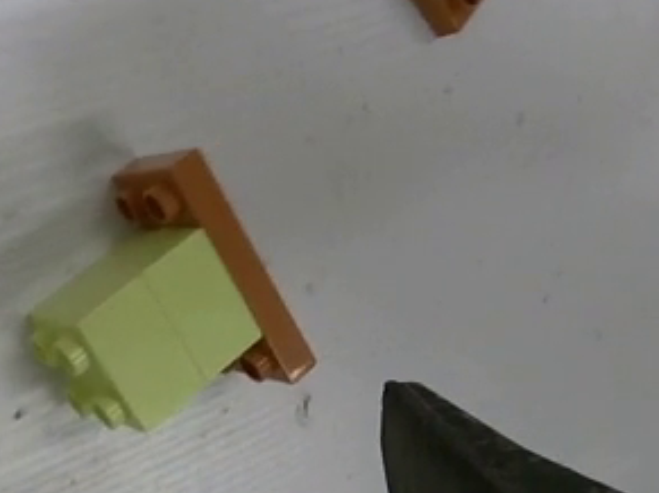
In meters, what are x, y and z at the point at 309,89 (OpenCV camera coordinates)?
(-0.007, -0.045, 0.261)

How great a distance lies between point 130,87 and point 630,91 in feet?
0.68

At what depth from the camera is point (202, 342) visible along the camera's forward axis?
203 mm

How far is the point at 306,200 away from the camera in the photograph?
261mm

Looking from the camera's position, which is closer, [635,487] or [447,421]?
[447,421]

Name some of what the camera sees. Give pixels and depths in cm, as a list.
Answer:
- small pale green plastic brick [130, 342]: 19.2 cm
- thin orange-brown plastic plate [238, 256]: 21.0 cm

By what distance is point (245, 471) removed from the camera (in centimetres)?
24.8

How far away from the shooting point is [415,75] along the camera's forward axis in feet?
0.94

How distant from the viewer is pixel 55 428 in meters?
0.21

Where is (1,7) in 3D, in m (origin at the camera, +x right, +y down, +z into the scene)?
(-0.078, -0.057, 0.204)

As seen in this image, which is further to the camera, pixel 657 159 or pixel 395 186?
pixel 657 159

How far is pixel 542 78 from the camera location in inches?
12.77

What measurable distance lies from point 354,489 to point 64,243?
0.397ft

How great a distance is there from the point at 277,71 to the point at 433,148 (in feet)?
0.21

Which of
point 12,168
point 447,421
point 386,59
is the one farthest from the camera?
point 386,59

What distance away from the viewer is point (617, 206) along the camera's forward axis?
0.35 meters

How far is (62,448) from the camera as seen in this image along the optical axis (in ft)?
0.70

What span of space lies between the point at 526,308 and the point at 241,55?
13.9 cm
